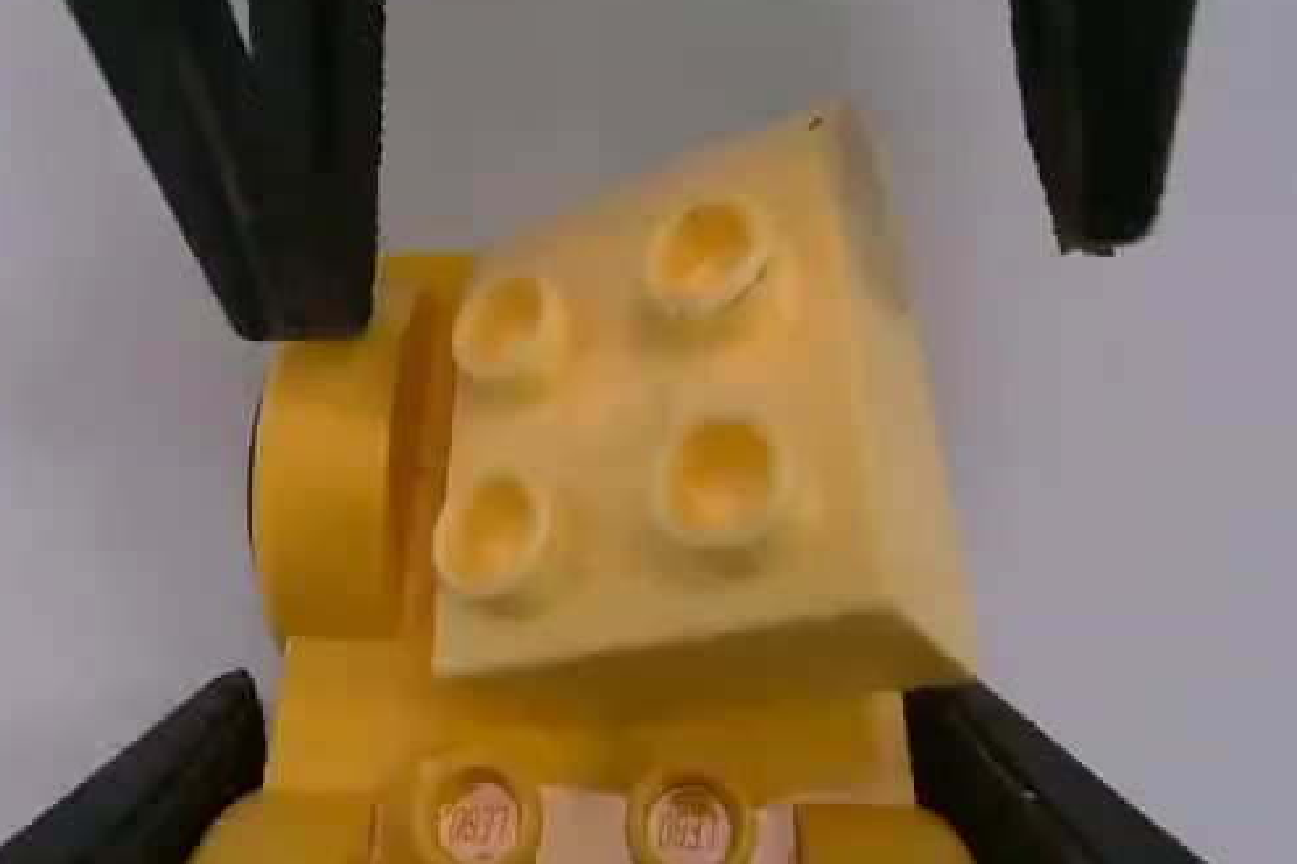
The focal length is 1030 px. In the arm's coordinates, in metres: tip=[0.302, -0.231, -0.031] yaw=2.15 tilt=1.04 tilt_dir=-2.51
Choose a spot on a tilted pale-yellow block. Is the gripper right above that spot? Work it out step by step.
Tilted pale-yellow block: at (610, 405)
Going straight down, the gripper lands at: (584, 723)
Offset right in the picture ≈ 0.005 m
Offset up in the picture ≈ 0.013 m
Picture right, in the arm's axes = (cos(yaw), sin(yaw)) = (cos(2.15), sin(2.15)) = (-0.547, 0.837)
Picture up, in the arm's axes = (-sin(yaw), cos(yaw)) = (-0.837, -0.547)
Move = offset right · picture right + offset up · picture up = 0.005 · (-0.547, 0.837) + 0.013 · (-0.837, -0.547) = (-0.014, -0.003) m
New position = tip + move = (0.302, -0.231) + (-0.014, -0.003) = (0.288, -0.234) m
Distance to move = √((-0.014)² + (-0.003)²) = 0.014 m
Lined up (within 0.02 m)? 0.014 < 0.02, so yes
